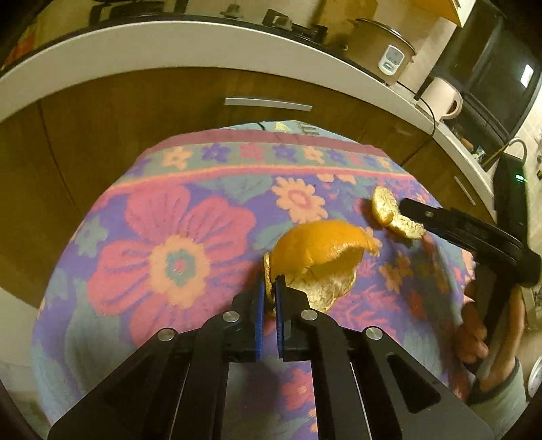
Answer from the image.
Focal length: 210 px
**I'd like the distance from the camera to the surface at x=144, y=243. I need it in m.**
Roughly 0.120 m from the viewpoint.

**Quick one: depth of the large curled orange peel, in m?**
The large curled orange peel sits about 0.103 m away.

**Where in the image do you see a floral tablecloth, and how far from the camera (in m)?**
x=176, y=263, 0.121 m

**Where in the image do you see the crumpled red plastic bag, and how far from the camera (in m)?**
I can't spot any crumpled red plastic bag.

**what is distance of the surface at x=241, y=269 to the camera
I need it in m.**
Close to 0.133 m.

